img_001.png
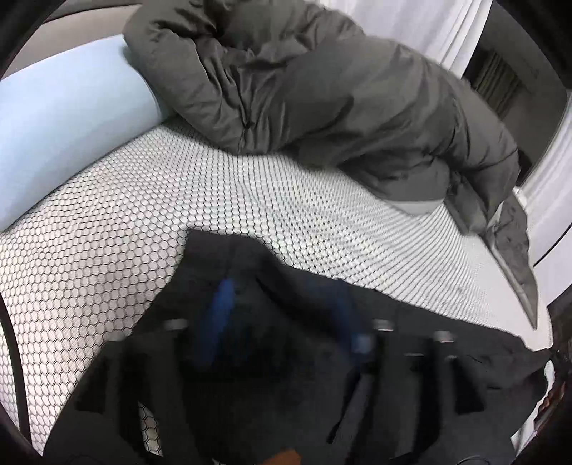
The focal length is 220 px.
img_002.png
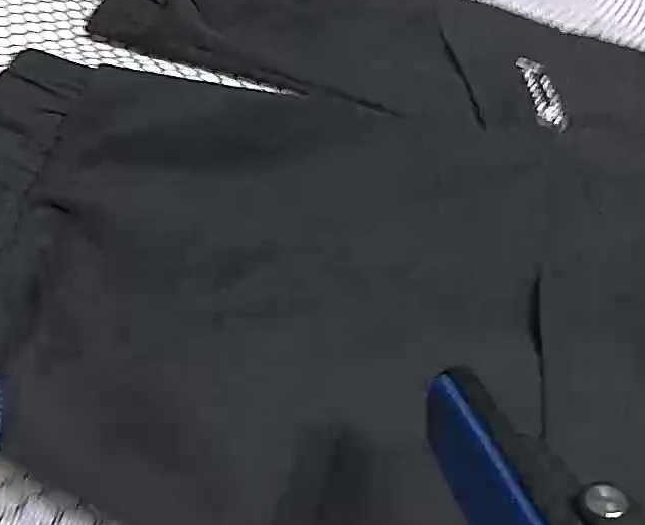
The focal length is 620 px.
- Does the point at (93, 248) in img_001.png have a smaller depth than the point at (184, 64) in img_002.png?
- yes
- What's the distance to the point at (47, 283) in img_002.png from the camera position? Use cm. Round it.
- 17 cm
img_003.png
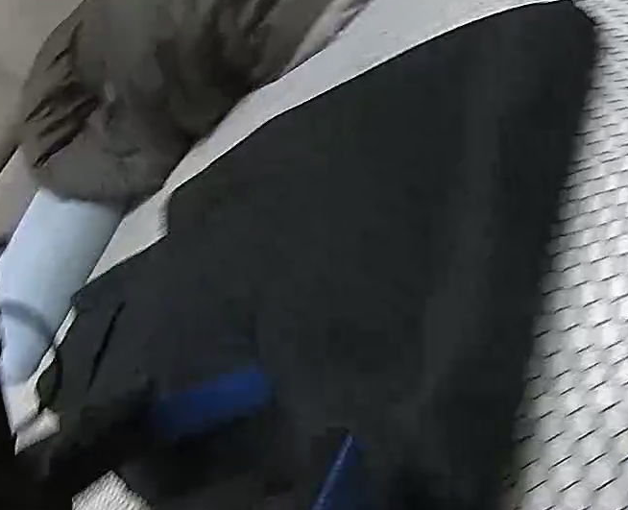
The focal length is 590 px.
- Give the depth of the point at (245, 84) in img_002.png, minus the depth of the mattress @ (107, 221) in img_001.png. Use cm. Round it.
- 11 cm
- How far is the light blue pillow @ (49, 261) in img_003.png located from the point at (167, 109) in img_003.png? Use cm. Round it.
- 29 cm
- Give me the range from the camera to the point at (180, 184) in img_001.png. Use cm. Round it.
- 23 cm
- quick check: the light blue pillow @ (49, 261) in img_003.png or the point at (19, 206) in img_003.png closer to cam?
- the light blue pillow @ (49, 261) in img_003.png
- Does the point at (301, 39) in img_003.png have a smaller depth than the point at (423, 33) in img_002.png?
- no
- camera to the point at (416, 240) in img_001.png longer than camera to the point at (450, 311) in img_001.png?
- yes
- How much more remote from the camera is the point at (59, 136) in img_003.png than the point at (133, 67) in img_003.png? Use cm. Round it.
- 15 cm
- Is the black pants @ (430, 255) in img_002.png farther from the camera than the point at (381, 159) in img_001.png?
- no
